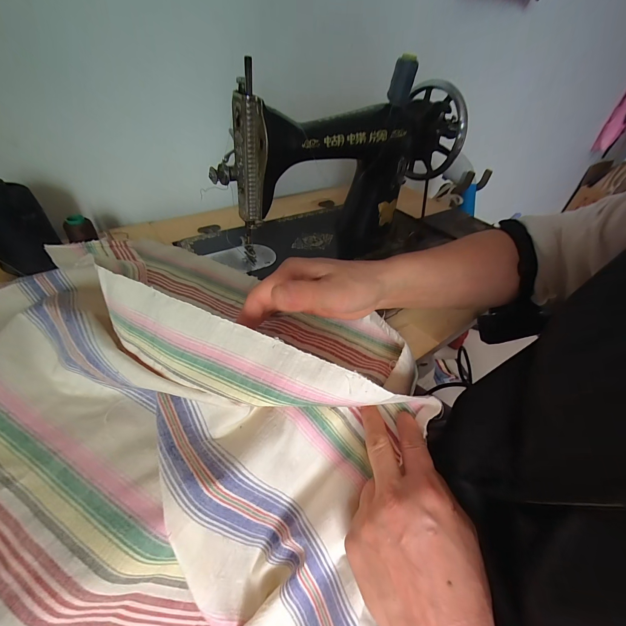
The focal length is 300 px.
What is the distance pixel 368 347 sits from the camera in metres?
0.33

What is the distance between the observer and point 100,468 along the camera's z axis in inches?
8.52

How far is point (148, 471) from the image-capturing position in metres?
0.22

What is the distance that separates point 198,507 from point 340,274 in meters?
0.19

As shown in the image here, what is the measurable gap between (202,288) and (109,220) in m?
0.25

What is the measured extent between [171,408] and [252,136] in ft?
0.95

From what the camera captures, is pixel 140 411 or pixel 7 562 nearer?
pixel 7 562

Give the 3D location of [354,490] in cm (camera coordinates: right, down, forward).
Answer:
(3.5, 15.1, 25.6)

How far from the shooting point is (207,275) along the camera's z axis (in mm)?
402

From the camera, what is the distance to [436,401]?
0.26 metres

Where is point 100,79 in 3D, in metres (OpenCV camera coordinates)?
(-0.311, -0.342, 0.439)

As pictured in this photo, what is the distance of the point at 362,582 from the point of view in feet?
0.66

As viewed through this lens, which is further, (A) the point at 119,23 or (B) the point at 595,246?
(A) the point at 119,23

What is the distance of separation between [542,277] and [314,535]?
0.33 metres

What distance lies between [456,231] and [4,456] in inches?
27.22

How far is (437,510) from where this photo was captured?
0.20 meters

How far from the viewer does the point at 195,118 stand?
0.51m

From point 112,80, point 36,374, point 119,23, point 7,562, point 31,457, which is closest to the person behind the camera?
point 7,562

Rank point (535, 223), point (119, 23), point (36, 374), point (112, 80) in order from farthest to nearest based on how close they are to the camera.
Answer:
point (112, 80)
point (119, 23)
point (535, 223)
point (36, 374)

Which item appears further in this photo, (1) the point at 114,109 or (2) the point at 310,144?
(1) the point at 114,109

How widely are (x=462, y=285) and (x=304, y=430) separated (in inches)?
8.22

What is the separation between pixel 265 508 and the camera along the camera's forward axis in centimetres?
24.5

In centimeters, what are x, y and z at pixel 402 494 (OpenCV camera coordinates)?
(6.1, 12.4, 20.5)
